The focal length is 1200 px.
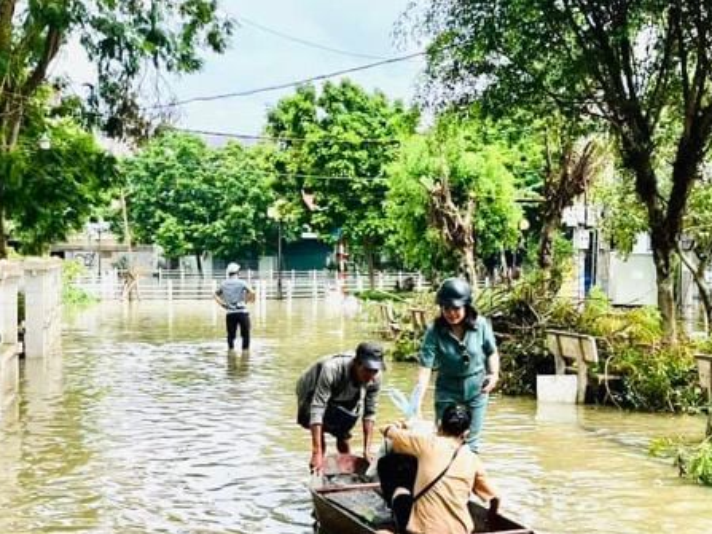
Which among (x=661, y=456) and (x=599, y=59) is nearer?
(x=661, y=456)

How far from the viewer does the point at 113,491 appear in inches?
436

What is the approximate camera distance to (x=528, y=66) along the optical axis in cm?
1811

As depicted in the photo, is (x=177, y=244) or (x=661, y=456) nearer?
(x=661, y=456)

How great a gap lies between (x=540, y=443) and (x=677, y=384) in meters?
3.53

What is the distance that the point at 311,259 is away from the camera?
222ft

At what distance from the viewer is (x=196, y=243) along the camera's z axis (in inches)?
2420

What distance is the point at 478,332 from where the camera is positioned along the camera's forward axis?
953 centimetres

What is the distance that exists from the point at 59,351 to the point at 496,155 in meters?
12.9

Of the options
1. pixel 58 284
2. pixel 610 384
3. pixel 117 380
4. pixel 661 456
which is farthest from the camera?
pixel 58 284

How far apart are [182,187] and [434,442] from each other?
2162 inches

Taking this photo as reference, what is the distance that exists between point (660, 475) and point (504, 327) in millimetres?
7977

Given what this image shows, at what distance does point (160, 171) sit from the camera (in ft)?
206

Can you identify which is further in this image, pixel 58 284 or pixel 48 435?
pixel 58 284

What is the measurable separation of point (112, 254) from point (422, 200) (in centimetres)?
4644

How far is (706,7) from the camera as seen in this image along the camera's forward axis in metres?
16.1

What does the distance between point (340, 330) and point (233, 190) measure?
28.8 meters

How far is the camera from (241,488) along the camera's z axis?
443 inches

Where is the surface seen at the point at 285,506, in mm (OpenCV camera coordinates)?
(-616, 2104, 10534)

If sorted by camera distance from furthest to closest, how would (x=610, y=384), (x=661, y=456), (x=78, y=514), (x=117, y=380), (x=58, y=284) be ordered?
(x=58, y=284)
(x=117, y=380)
(x=610, y=384)
(x=661, y=456)
(x=78, y=514)

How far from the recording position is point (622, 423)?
1558 centimetres

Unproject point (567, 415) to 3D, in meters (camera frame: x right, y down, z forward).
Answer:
(2.92, 2.04, 16.31)

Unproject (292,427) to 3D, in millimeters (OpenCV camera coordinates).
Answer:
(-785, 1996, 14878)
